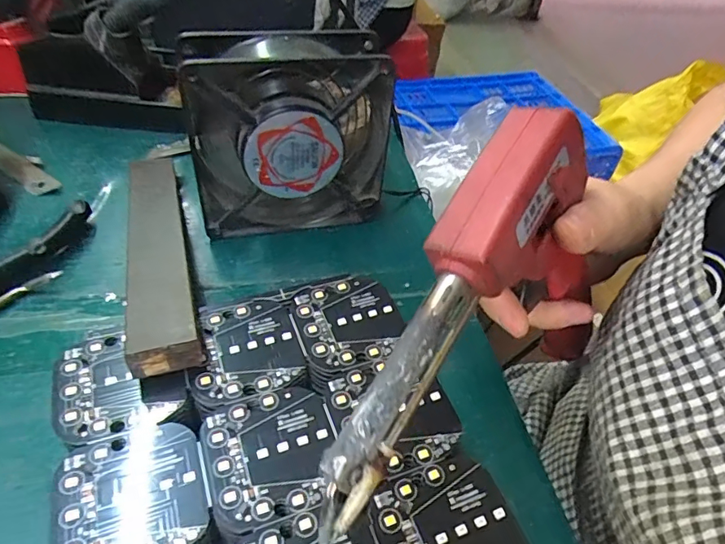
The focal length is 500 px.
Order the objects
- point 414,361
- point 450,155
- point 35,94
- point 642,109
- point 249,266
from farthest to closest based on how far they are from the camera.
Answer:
point 642,109, point 450,155, point 35,94, point 249,266, point 414,361

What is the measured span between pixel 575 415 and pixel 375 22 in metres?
1.066

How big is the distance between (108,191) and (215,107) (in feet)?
0.434

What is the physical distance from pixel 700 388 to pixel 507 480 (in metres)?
0.100

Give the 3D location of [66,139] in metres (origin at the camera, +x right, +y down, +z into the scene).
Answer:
(-0.230, -0.103, 0.391)

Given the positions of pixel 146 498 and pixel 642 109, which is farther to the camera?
pixel 642 109

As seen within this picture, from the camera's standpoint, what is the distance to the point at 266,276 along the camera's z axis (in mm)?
321

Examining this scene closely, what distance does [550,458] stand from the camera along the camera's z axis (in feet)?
1.124

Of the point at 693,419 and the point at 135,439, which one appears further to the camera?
the point at 135,439

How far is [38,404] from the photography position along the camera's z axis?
0.245 meters

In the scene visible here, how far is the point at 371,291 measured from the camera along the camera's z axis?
27.1 centimetres

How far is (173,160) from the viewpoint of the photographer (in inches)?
15.13

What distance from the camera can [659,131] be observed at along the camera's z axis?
4.083 feet

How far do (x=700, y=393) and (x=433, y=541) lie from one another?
0.110m

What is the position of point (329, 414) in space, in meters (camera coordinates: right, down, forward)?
(-0.014, 0.062, 0.222)

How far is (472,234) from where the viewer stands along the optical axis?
0.180 m

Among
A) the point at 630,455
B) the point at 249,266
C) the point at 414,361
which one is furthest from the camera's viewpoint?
the point at 249,266

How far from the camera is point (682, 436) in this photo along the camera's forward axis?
17.9 cm

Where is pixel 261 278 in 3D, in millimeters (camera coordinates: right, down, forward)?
(-64, 4, 320)

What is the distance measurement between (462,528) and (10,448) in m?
0.203

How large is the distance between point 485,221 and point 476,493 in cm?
10.9

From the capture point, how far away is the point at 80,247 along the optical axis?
317 millimetres

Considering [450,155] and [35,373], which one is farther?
[450,155]
